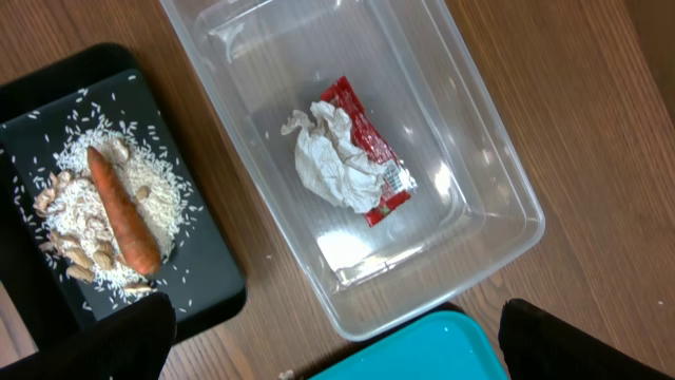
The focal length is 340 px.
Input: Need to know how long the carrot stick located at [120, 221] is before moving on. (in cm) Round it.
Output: Probably 12 cm.
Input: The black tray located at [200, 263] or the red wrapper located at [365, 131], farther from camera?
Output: It would be the black tray.
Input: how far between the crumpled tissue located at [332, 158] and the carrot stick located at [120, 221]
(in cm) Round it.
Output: Best guess: 20 cm.
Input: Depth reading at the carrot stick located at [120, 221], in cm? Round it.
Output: About 31 cm.
